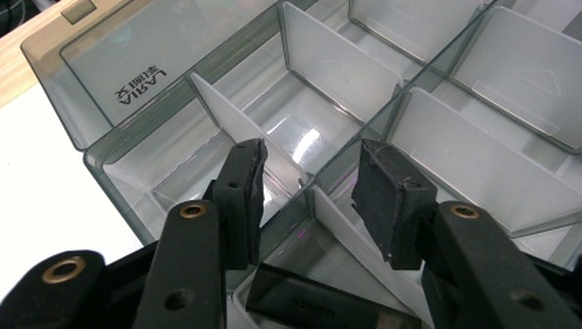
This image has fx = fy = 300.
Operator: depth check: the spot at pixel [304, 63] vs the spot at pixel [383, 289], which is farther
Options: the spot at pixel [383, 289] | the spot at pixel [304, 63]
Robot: the spot at pixel [304, 63]
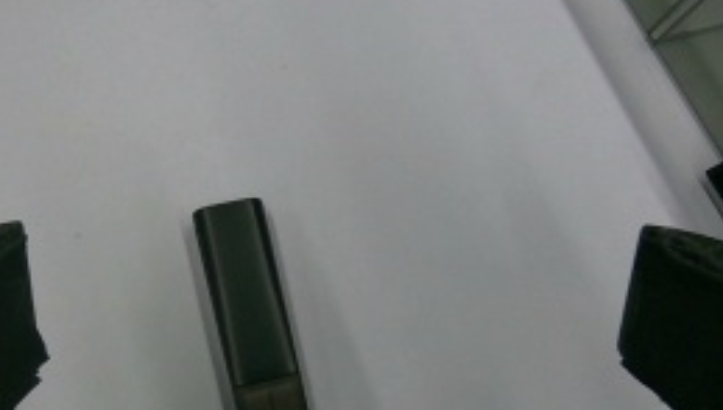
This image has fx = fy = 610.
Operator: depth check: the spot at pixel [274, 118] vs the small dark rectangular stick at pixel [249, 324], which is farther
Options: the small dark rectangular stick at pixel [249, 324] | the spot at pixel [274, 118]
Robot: the spot at pixel [274, 118]
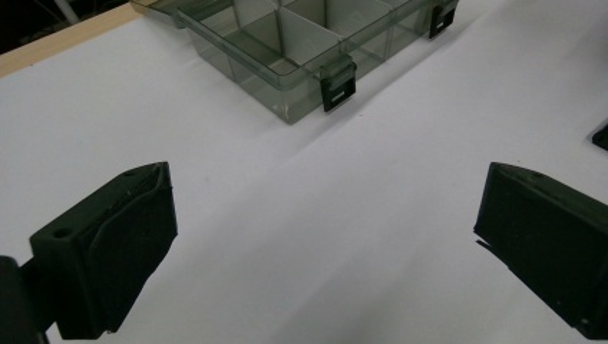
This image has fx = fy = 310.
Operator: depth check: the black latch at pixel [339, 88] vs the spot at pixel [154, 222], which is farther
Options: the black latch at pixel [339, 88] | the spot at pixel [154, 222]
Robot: the black latch at pixel [339, 88]
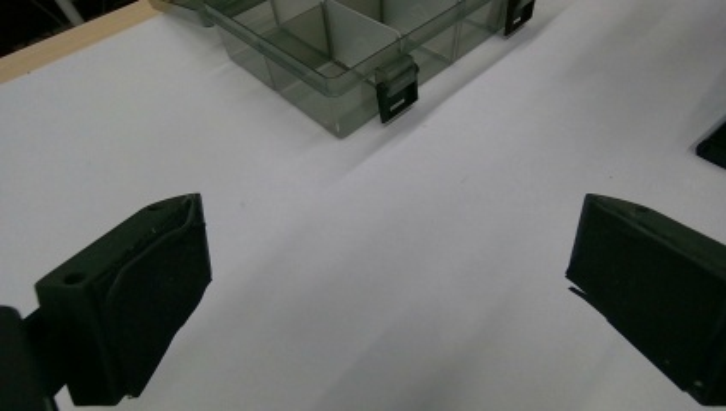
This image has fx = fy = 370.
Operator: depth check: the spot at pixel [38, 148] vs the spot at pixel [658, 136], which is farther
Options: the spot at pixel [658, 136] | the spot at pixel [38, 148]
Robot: the spot at pixel [38, 148]
